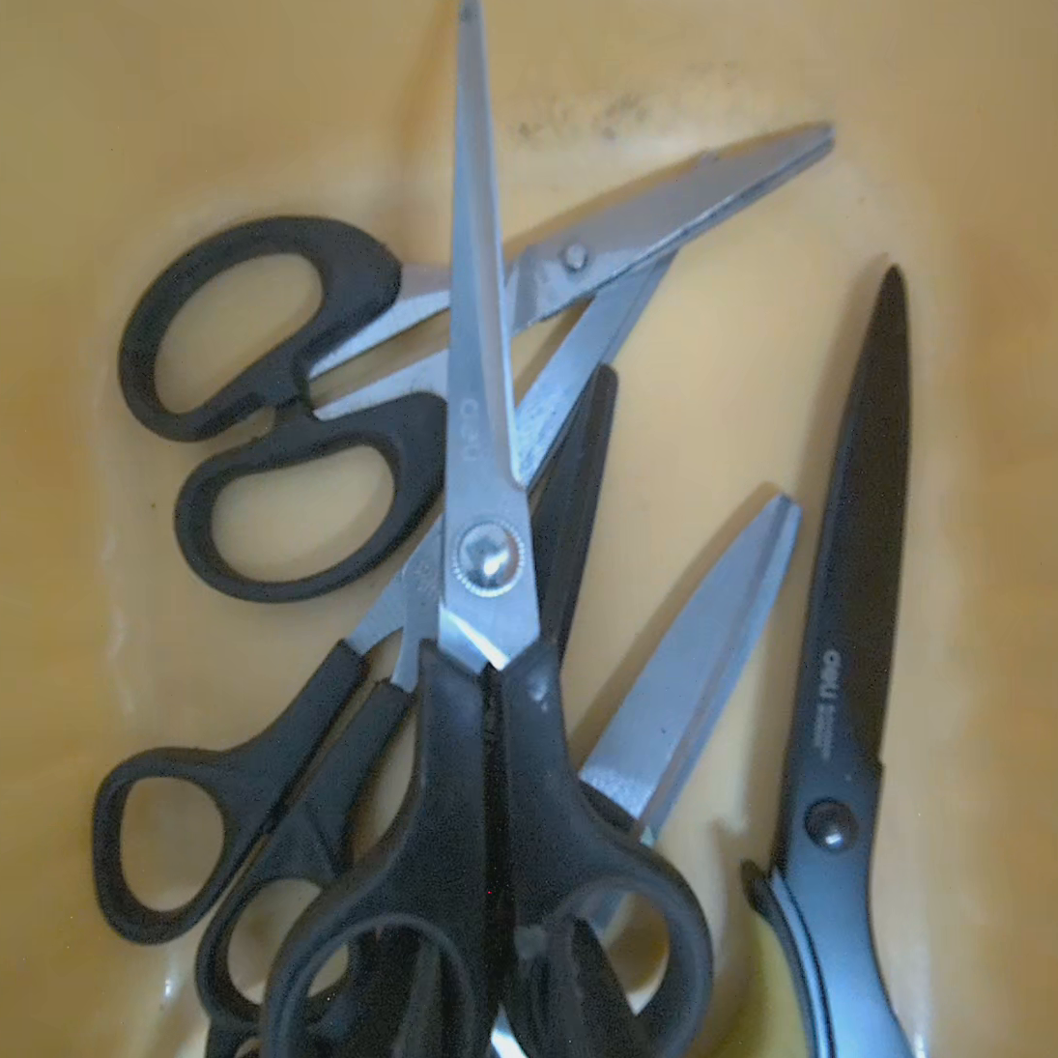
1. Putting the small black-handled scissors near [382, 294] into the spot the slim blade near [639, 765] currently occupies means moving it which way in the image, right or left?
right
2. Would shifting the slim blade near [639, 765] to the right, in the camera's view, reduce its clearance from the small black-handled scissors near [382, 294]?
no
